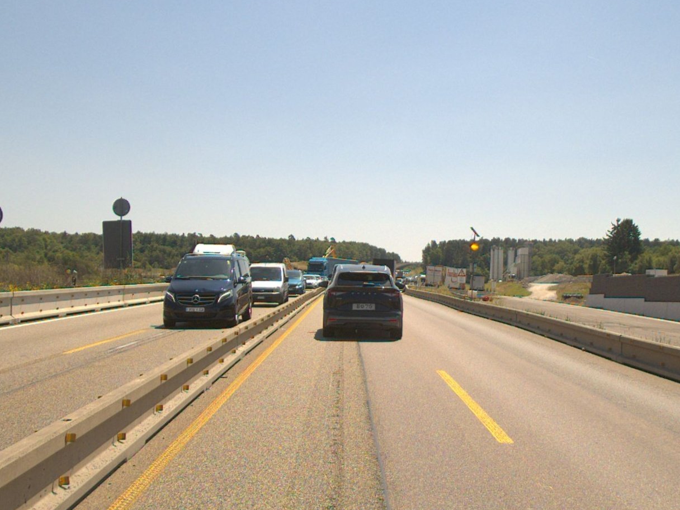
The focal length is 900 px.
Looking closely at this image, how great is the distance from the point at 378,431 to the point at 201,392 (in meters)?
2.92

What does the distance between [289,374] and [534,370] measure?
409 centimetres

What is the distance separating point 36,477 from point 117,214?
118ft

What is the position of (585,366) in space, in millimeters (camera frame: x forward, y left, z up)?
(15700, -4315, -1868)

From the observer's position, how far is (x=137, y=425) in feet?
25.3

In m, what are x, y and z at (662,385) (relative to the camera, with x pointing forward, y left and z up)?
(13.21, -4.77, -1.84)

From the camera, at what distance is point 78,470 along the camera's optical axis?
5949 mm

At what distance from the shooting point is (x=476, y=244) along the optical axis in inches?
1627

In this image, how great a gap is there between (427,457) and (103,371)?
7.45 meters

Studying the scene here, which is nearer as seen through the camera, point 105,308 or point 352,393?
point 352,393

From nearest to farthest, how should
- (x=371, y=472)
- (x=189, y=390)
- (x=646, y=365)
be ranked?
1. (x=371, y=472)
2. (x=189, y=390)
3. (x=646, y=365)

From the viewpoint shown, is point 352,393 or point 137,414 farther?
point 352,393

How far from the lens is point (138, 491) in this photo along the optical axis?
6272 mm

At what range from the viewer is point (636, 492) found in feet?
21.1

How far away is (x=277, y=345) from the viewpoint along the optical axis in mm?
18083

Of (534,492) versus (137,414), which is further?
(137,414)

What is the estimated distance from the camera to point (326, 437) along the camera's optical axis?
822cm

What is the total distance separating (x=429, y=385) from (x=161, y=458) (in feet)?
17.9

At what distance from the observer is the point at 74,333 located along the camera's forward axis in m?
21.4

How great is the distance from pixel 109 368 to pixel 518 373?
6277 mm

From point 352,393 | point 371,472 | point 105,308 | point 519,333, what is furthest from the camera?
point 105,308

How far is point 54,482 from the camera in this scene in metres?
5.49

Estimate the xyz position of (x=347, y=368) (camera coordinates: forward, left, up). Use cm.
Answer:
(1388, -12, -166)
